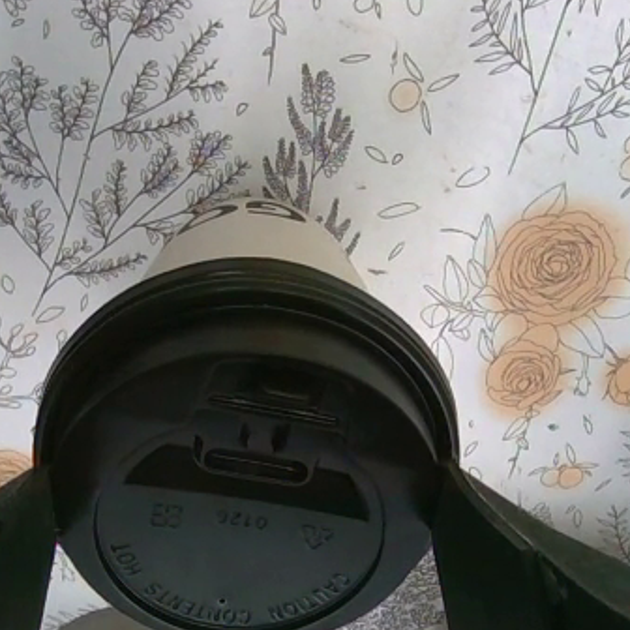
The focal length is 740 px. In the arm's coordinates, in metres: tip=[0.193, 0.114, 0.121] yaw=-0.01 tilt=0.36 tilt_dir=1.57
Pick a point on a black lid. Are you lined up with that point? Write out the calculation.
Black lid: at (246, 419)
Spot straight below the gripper: (247, 479)
Offset right in the picture: about 0.000 m
Offset up in the picture: about 0.020 m
Picture right, in the arm's axes = (cos(yaw), sin(yaw)) = (cos(-0.01), sin(-0.01)) = (1.000, -0.010)
Picture up, in the arm's axes = (-sin(yaw), cos(yaw)) = (0.010, 1.000)
Move = offset right * picture right + offset up * picture up = 0.000 * (1.000, -0.010) + 0.020 * (0.010, 1.000) = (0.000, 0.020) m
Goal = tip + move = (0.193, 0.114) + (0.000, 0.020) = (0.193, 0.134) m
Length of the move = sqrt(0.000^2 + 0.020^2) = 0.02000 m
Lined up (within 0.02 m)? 0.02000 >= 0.02, so no
